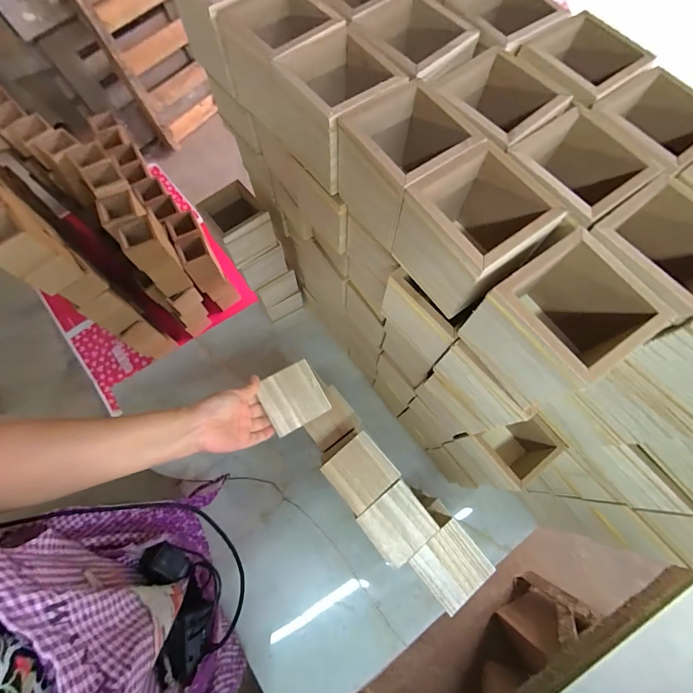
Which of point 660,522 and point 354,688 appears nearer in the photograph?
point 660,522

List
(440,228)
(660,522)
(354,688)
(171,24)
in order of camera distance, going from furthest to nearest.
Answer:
(171,24) → (354,688) → (660,522) → (440,228)

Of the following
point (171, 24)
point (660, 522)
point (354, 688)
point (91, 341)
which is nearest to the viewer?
point (660, 522)

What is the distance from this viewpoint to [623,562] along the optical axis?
3.450 ft

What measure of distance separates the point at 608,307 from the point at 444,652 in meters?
1.466

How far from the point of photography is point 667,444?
0.343 meters

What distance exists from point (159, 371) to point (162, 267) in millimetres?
380

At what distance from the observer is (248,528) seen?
808 millimetres

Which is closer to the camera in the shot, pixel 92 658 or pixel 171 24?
pixel 92 658

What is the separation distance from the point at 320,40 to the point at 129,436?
0.455 meters

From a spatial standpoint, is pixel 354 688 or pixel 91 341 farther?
pixel 91 341

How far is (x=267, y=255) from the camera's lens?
70.7 centimetres

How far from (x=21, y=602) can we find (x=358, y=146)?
16.66 inches

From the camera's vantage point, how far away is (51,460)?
0.370 meters

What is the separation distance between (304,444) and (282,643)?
0.410 meters

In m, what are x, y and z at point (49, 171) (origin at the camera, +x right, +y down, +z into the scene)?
(-0.949, -0.558, 1.147)

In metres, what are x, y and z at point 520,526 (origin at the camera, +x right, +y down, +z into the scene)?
(0.383, 0.397, 0.791)

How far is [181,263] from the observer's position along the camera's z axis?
1154 millimetres

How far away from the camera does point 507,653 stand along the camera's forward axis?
45.06 inches

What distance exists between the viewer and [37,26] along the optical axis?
137.7 centimetres

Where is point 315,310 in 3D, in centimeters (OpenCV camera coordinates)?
(-8.3, -9.5, 96.0)

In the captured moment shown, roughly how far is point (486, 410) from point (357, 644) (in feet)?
2.276

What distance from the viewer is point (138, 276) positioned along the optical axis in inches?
48.29
